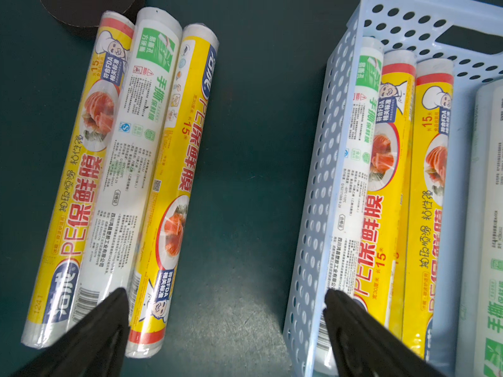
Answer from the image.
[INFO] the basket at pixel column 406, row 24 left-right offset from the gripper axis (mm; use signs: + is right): +158
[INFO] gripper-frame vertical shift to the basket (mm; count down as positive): -122
